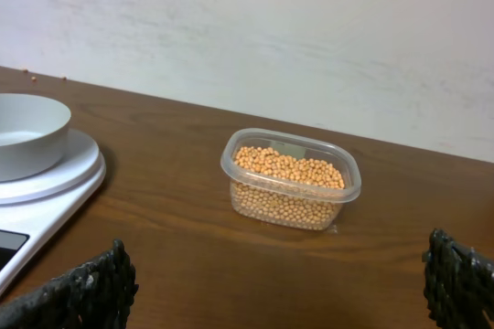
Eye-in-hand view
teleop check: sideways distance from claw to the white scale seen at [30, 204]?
It comes to 23.1 cm left.
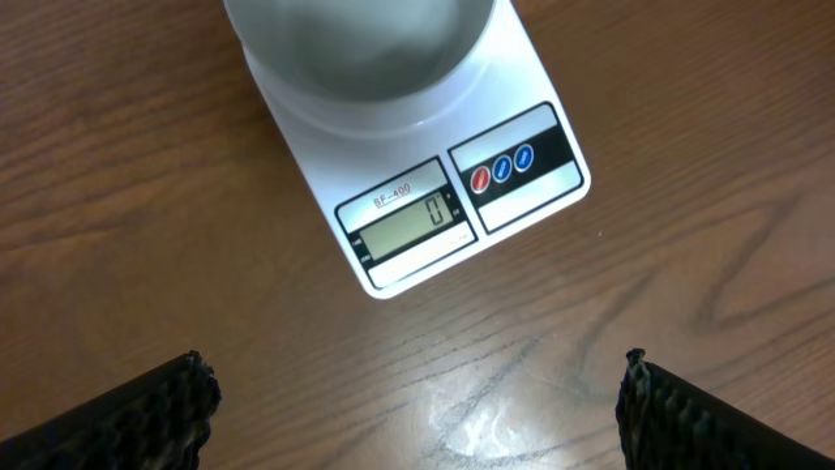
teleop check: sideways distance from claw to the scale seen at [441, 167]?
It comes to 1.2 cm right.
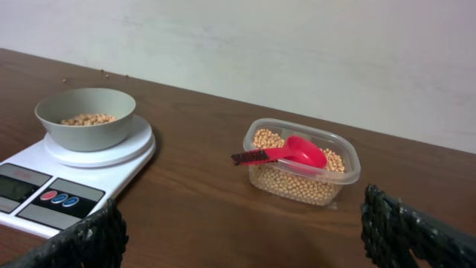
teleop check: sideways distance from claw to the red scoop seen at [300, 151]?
It comes to 8.5 cm right.
